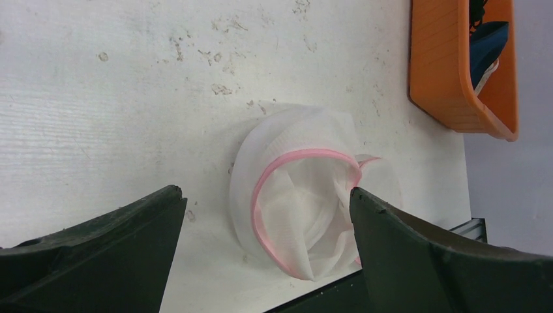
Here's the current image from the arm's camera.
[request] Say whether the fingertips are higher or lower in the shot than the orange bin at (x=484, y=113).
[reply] Lower
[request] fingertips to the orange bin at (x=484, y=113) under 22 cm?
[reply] No
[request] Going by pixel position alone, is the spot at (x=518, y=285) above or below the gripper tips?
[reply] Below
